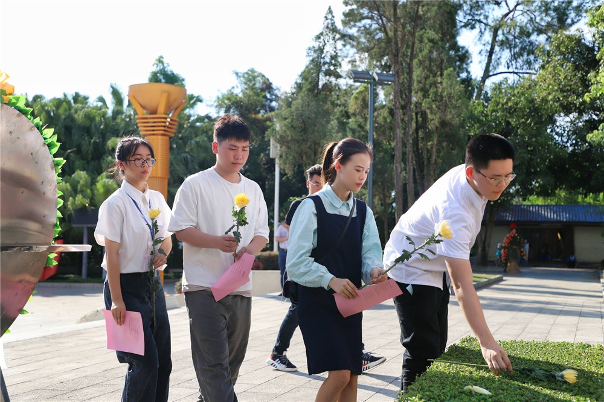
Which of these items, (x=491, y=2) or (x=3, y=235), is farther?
(x=491, y=2)

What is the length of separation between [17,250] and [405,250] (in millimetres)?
1790

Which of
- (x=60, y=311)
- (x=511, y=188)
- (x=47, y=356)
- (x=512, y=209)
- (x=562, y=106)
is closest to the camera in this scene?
(x=47, y=356)

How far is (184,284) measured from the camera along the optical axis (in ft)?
12.0

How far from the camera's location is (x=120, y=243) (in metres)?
3.65

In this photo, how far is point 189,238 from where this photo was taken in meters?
3.55

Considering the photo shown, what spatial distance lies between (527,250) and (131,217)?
40.5m

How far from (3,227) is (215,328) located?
1.49 meters

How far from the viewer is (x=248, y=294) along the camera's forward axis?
3.79 meters

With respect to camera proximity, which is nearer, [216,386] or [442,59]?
[216,386]

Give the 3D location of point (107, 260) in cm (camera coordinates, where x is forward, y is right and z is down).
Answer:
(351, -117, 36)

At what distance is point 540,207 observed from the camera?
42.2 m

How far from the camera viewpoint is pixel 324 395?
313cm

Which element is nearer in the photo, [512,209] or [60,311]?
[60,311]

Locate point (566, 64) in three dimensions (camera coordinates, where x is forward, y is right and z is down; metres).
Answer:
(23.27, 10.52, -5.41)

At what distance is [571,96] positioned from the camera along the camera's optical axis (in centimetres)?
2330

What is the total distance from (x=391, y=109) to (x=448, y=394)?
2480cm

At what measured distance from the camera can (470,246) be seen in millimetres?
3285

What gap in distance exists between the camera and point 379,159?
32.6 m

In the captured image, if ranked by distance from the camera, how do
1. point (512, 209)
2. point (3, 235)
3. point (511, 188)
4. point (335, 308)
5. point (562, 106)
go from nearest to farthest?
point (3, 235)
point (335, 308)
point (562, 106)
point (511, 188)
point (512, 209)

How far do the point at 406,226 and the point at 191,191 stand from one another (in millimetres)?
1376

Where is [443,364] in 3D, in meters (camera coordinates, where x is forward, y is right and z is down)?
(3.10, 0.75, 0.86)

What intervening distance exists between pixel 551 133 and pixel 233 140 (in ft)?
93.9
